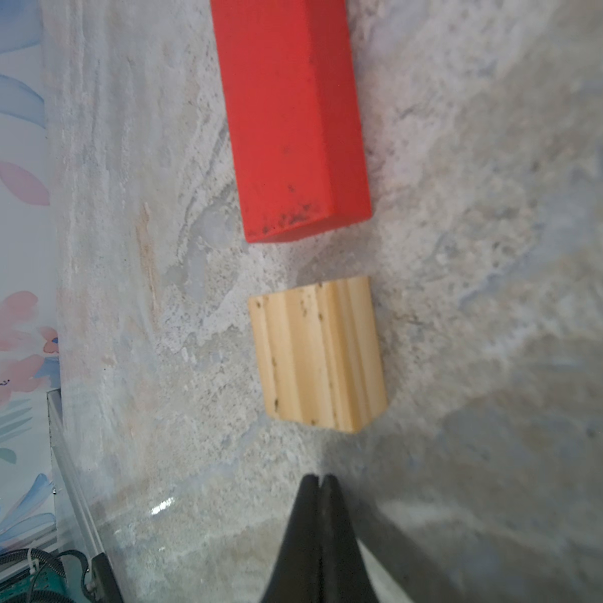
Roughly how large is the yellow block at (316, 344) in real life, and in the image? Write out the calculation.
True span: about 2.9 cm
Edge pixels: (307, 286), (330, 428)
Apparent span = sqrt((330 - 307)^2 + (428 - 286)^2) = 144 px
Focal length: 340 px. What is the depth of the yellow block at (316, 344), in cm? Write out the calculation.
Depth = focal length * true span / apparent span = 340 * 2.9 / 144 = 6.8 cm
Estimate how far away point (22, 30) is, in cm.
28.0
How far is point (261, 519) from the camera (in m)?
0.123
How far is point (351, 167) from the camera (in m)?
0.068
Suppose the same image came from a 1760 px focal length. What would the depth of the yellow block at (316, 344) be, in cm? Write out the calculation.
Depth = focal length * true span / apparent span = 1760 * 2.9 / 144 = 35.4 cm
